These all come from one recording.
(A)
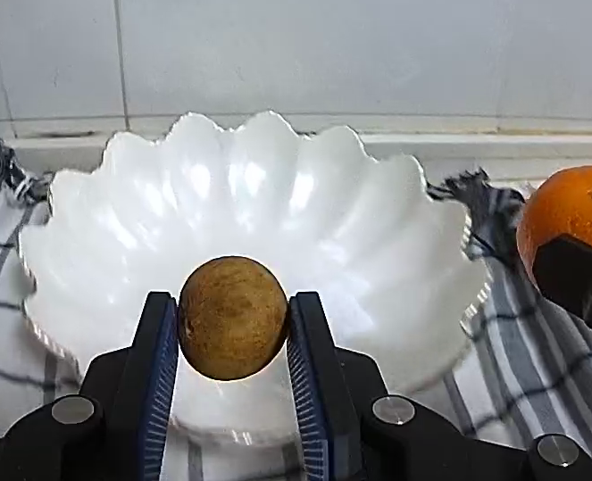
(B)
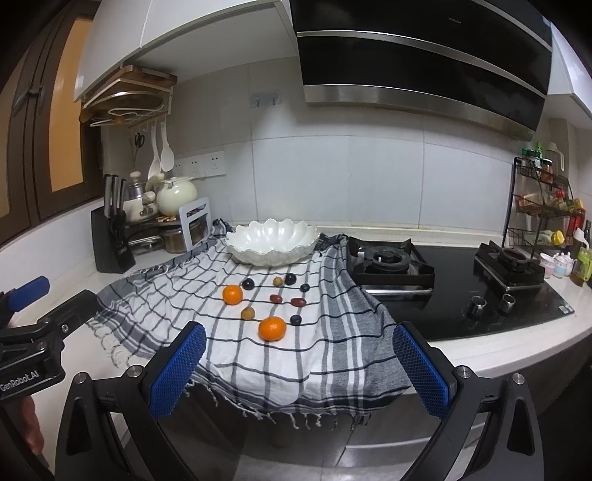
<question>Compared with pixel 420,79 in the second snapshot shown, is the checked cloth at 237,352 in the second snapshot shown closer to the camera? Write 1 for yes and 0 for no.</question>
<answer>1</answer>
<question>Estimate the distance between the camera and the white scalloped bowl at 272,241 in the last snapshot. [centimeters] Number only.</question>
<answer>76.9</answer>
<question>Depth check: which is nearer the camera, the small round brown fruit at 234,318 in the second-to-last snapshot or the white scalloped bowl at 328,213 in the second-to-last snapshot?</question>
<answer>small round brown fruit</answer>
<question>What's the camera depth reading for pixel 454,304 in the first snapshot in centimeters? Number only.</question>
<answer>32.3</answer>
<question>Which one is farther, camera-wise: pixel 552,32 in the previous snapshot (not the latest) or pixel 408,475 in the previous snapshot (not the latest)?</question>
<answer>pixel 552,32 in the previous snapshot (not the latest)</answer>
